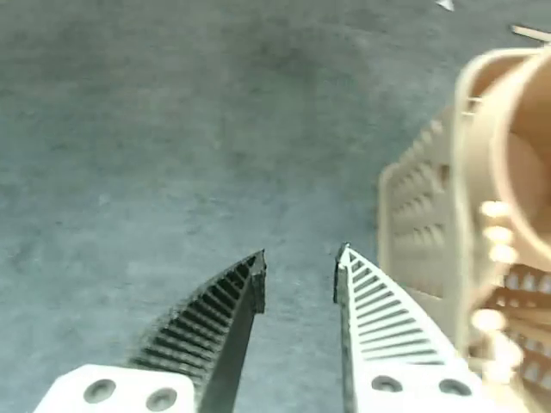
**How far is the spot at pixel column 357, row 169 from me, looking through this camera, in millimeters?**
294

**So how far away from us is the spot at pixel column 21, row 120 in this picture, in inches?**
12.6

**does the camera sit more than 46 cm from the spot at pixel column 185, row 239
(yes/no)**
no

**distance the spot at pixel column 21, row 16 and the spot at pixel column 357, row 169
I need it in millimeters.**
315

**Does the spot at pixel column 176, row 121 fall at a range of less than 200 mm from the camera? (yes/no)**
no

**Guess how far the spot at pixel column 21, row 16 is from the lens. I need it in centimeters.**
33.3

